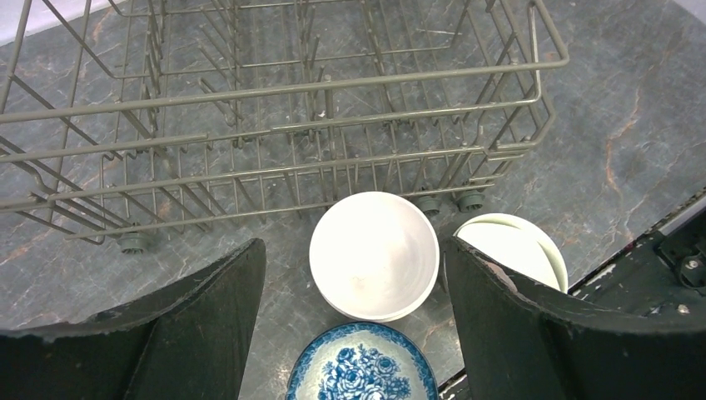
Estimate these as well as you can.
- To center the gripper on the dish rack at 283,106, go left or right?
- left
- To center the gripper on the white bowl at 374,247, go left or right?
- right
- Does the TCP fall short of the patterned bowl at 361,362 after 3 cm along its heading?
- no
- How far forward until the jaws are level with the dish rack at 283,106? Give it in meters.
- 0.332 m
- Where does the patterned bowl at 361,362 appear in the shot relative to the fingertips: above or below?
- below
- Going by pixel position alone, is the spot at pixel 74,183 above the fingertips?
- yes
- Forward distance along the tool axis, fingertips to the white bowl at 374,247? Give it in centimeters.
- 10.8 cm
